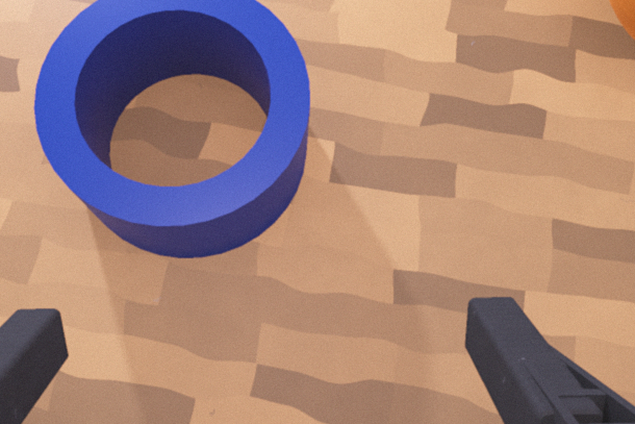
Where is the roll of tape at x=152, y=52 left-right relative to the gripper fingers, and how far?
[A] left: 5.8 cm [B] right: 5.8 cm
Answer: A
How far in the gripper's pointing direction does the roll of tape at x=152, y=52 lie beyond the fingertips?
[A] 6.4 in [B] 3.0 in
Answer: A
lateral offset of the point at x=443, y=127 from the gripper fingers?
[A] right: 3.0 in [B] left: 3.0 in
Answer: A
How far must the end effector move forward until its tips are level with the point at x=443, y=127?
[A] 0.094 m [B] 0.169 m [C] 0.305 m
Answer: B
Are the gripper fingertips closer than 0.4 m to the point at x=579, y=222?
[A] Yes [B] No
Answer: A
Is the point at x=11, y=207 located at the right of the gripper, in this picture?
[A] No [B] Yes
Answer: A
